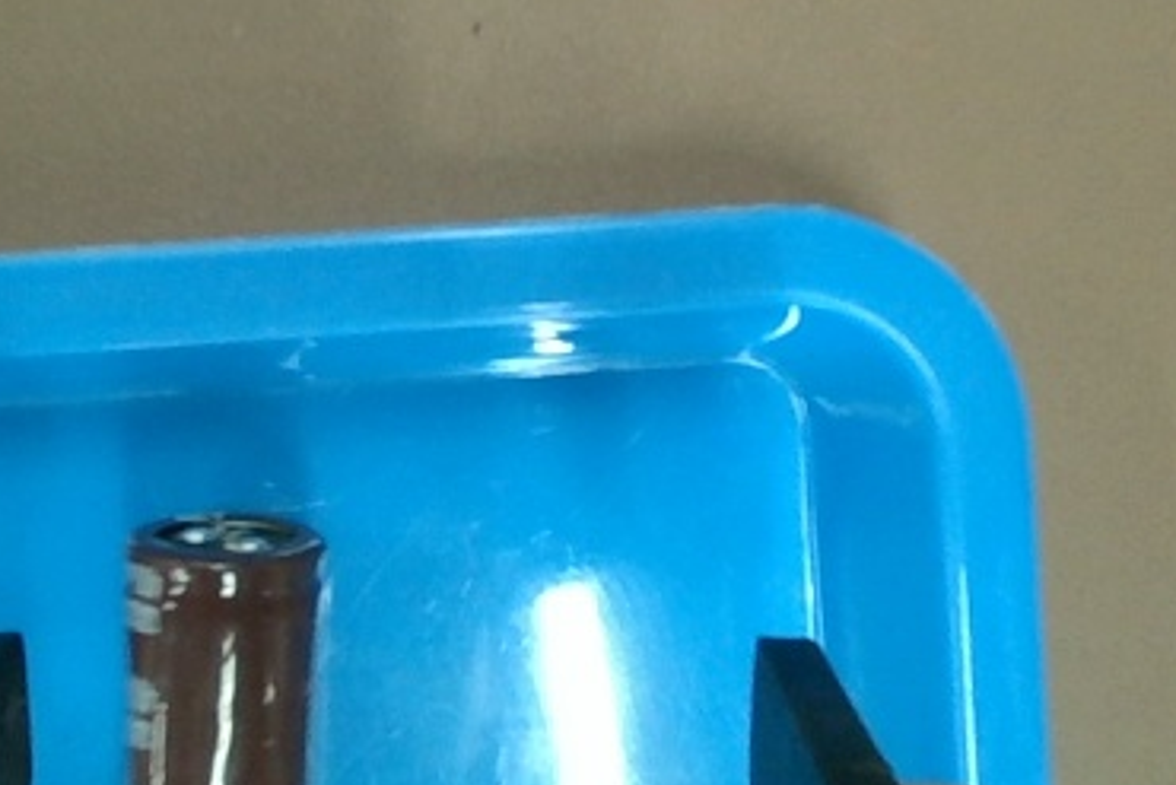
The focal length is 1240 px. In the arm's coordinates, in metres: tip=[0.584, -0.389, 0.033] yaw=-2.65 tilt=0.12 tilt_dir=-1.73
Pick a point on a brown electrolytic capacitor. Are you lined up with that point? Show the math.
Brown electrolytic capacitor: pixel (224, 732)
Spot straight below the gripper: (388, 617)
Offset right in the picture ≈ -0.024 m
Offset up in the picture ≈ -0.006 m
Picture right, in the arm's axes = (cos(yaw), sin(yaw)) = (cos(-2.65), sin(-2.65)) = (-0.882, -0.472)
Picture up, in the arm's axes = (-sin(yaw), cos(yaw)) = (0.472, -0.882)
Move = offset right × picture right + offset up × picture up = -0.024 × (-0.882, -0.472) + (-0.006) × (0.472, -0.882) = (0.018, 0.017) m
Goal = tip + move = (0.584, -0.389) + (0.018, 0.017) = (0.602, -0.372) m
Length of the move = √(0.018² + 0.017²) = 0.025 m
Lined up (within 0.02 m)? 0.025 ≥ 0.02, so no
